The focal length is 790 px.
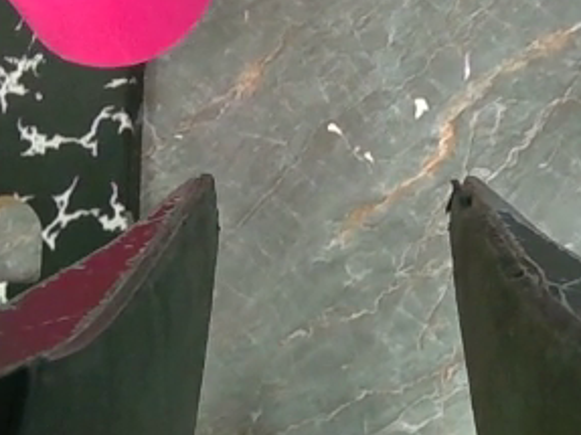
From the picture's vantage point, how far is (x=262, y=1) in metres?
0.443

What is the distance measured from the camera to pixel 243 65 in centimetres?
43.7

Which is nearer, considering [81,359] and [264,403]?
[81,359]

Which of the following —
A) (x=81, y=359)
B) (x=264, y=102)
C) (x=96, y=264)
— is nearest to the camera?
(x=81, y=359)

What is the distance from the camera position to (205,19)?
1.467ft

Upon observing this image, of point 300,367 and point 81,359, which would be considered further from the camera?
point 300,367

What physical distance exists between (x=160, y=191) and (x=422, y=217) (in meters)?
0.140

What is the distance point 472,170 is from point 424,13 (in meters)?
0.093

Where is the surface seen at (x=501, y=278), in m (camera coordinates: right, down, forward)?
(0.027, 0.008, 0.102)

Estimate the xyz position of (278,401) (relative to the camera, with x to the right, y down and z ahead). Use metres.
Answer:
(-0.005, 0.089, 0.402)

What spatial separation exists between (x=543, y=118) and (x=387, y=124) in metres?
0.081

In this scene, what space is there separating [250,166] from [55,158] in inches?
4.05

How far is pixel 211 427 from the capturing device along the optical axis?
40.5 centimetres

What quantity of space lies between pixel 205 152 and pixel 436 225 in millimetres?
130

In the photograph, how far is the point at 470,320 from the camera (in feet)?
0.414

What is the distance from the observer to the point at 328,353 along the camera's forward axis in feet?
1.317

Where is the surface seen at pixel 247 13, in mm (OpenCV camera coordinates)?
(-24, -116, 443)

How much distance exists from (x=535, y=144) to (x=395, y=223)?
8.3 centimetres

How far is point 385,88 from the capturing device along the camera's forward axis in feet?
1.380

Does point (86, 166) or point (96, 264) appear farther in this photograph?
point (86, 166)

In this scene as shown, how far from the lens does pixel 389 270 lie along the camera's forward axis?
40.3cm

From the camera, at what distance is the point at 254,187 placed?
42.4 centimetres

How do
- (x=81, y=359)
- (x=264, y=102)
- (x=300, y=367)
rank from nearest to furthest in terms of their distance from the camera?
(x=81, y=359) < (x=300, y=367) < (x=264, y=102)
